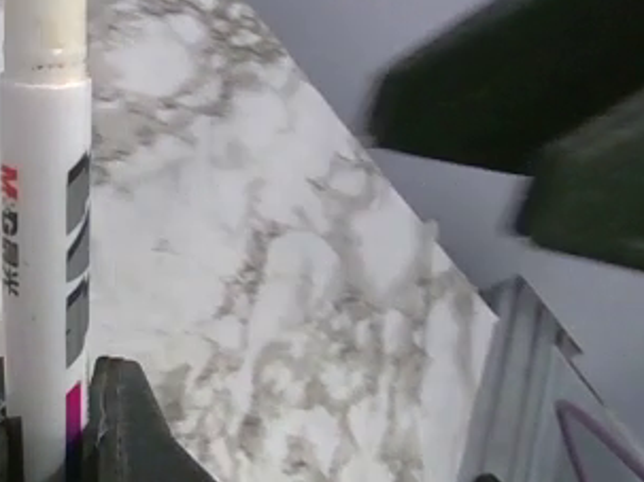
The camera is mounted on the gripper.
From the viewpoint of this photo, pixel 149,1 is 23 inches away.
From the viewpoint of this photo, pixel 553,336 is 32 inches away.
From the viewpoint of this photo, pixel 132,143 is 20 inches away.
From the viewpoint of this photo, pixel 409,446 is 24 inches away.
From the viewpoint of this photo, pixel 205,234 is 21 inches away.
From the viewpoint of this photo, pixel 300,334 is 22 inches away.
